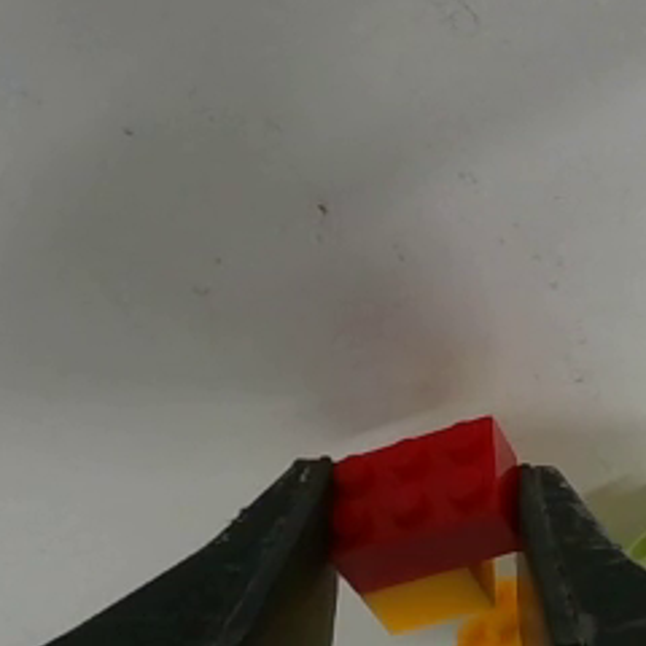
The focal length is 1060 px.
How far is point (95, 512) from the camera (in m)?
0.182
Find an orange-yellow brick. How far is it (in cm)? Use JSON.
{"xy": [491, 644], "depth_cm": 16.4}
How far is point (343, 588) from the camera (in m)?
0.190
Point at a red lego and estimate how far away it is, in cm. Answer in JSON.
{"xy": [423, 504], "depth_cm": 13.7}
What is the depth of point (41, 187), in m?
0.147
